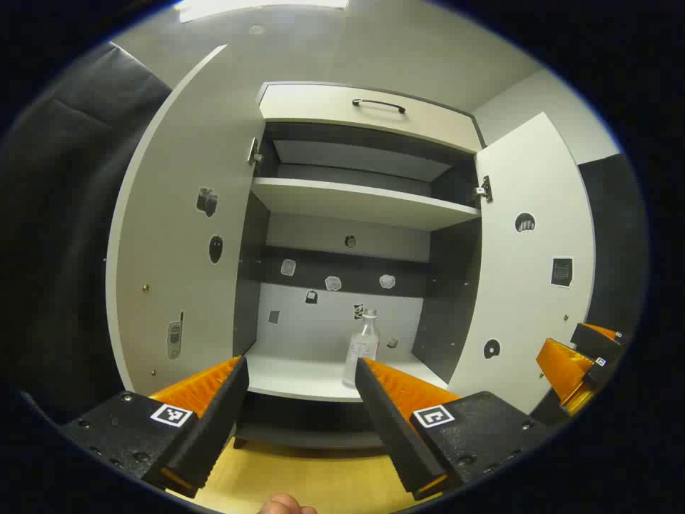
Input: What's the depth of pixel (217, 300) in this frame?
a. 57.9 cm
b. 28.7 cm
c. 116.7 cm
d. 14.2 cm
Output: b.
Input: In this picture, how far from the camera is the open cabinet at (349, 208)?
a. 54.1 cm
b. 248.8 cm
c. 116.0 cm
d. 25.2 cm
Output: a.
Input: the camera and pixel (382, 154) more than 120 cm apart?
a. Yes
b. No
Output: b.
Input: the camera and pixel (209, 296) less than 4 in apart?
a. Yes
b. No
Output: b.
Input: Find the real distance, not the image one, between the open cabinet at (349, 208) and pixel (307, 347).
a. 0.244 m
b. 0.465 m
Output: b.
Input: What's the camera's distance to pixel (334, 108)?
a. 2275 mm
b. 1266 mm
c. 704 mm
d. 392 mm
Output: d.
